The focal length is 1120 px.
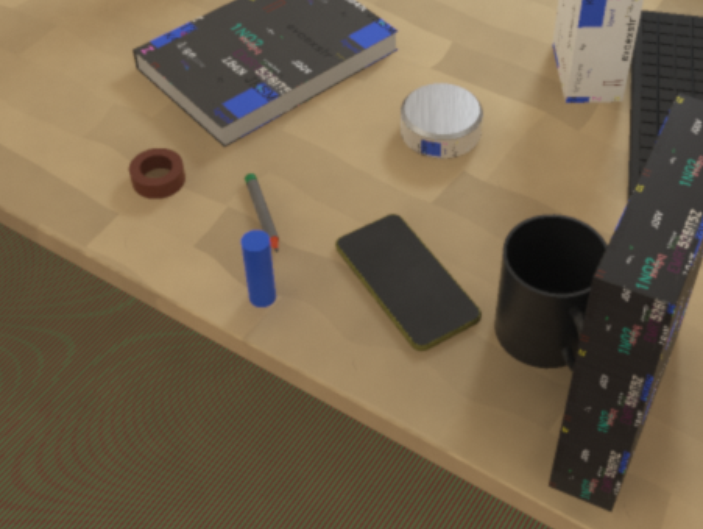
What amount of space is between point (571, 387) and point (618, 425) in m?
0.045

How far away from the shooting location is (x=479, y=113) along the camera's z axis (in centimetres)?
113.8

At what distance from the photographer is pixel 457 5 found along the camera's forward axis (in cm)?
130.9

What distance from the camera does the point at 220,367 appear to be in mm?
1980

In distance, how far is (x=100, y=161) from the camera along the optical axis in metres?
1.154

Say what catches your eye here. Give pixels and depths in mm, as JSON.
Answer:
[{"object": "cylinder", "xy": [259, 267], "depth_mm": 987}, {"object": "box", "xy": [642, 297], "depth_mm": 691}, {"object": "can", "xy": [441, 120], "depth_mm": 1132}]

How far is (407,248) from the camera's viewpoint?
106.0cm

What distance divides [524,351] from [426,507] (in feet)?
2.898

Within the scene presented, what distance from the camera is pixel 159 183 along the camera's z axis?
110.6cm

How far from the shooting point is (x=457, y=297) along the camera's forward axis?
1.021 m

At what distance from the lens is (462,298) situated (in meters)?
1.020

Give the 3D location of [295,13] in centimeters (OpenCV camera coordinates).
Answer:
(-6.3, -28.2, 125.9)

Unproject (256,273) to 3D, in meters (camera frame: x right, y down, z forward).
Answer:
(-0.083, 0.008, 0.993)
